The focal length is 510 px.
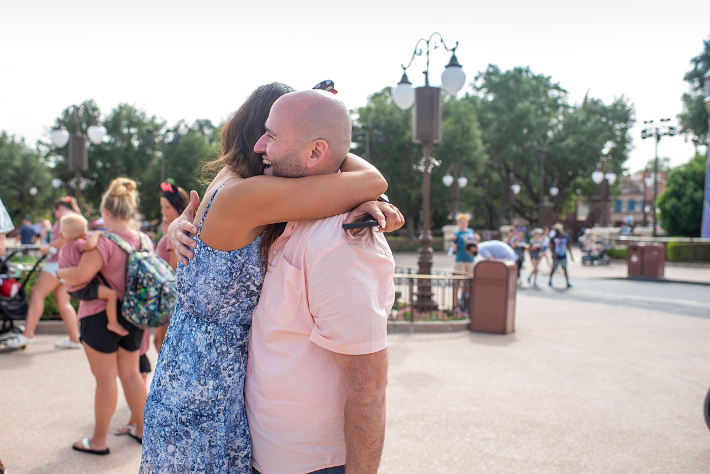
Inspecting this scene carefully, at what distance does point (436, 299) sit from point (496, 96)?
127 ft

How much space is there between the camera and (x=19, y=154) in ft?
152

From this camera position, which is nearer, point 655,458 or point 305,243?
point 305,243

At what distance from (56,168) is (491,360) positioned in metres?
49.4

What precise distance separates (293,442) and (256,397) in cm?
16

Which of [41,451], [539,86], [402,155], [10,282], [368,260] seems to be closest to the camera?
[368,260]

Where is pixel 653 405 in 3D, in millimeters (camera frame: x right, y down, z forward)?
(2745, 1551, 4711)

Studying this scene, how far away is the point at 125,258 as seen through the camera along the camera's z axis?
3609 millimetres

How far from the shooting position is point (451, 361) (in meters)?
6.13

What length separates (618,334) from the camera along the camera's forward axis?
788 cm

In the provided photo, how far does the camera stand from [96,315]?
3447 mm

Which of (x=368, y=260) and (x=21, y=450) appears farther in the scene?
(x=21, y=450)

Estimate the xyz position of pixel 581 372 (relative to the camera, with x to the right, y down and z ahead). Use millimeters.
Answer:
(2542, 1518, 5738)

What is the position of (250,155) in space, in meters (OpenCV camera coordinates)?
(-0.31, -0.24, 1.52)

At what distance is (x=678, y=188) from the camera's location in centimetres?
3141

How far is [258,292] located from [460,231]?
30.9ft

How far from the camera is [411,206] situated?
114 ft

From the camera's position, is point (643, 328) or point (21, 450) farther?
point (643, 328)

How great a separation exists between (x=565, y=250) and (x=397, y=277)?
8550 mm

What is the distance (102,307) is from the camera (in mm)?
3445

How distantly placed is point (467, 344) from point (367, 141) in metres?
13.2

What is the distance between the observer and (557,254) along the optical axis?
14922 millimetres

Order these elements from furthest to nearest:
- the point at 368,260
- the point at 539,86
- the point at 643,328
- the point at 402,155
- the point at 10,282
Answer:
the point at 539,86 → the point at 402,155 → the point at 643,328 → the point at 10,282 → the point at 368,260
